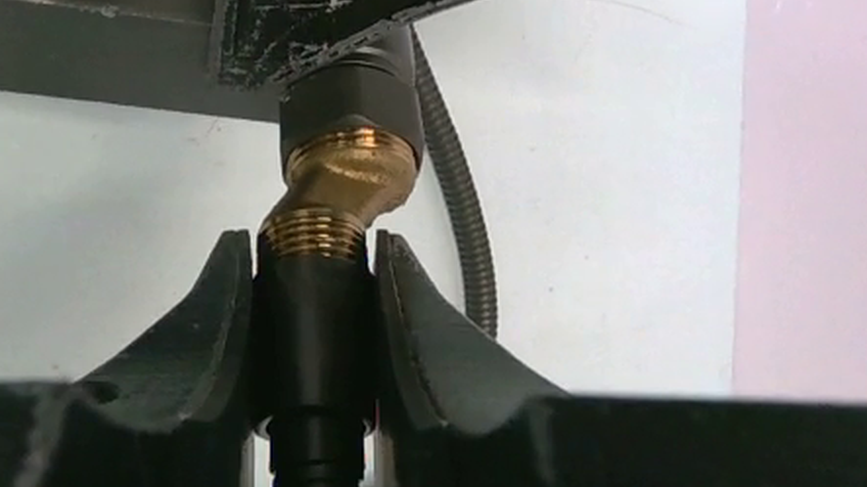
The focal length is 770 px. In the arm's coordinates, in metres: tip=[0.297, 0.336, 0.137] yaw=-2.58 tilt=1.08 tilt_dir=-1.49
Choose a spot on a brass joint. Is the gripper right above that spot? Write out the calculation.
Brass joint: pixel (349, 177)
Going straight down, the gripper lands at: (71, 218)
Error right in the picture ~ -0.002 m
Error up in the picture ~ 0.014 m
Picture right, in the arm's axes = (cos(yaw), sin(yaw)) = (cos(-2.58), sin(-2.58)) = (-0.846, -0.533)
Picture up, in the arm's axes = (-sin(yaw), cos(yaw)) = (0.533, -0.846)
Move = error right * picture right + error up * picture up = -0.002 * (-0.846, -0.533) + 0.014 * (0.533, -0.846) = (0.009, -0.011) m
Goal = tip + move = (0.297, 0.336) + (0.009, -0.011) = (0.306, 0.325) m
Length of the move = sqrt(0.009**2 + (-0.011)**2) = 0.014 m
Lined up (within 0.02 m)? 0.014 < 0.02, so yes
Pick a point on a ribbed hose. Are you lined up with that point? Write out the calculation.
Ribbed hose: pixel (445, 147)
Going straight down, the gripper lands at: (71, 218)
Error right in the picture ~ 0.161 m
Error up in the picture ~ 0.024 m
Picture right, in the arm's axes = (cos(yaw), sin(yaw)) = (cos(-2.58), sin(-2.58)) = (-0.846, -0.533)
Picture up, in the arm's axes = (-sin(yaw), cos(yaw)) = (0.533, -0.846)
Move = error right * picture right + error up * picture up = 0.161 * (-0.846, -0.533) + 0.024 * (0.533, -0.846) = (-0.123, -0.106) m
Goal = tip + move = (0.297, 0.336) + (-0.123, -0.106) = (0.174, 0.230) m
Length of the move = sqrt((-0.123)**2 + (-0.106)**2) = 0.162 m
Lined up (within 0.02 m)? 0.162 >= 0.02, so no
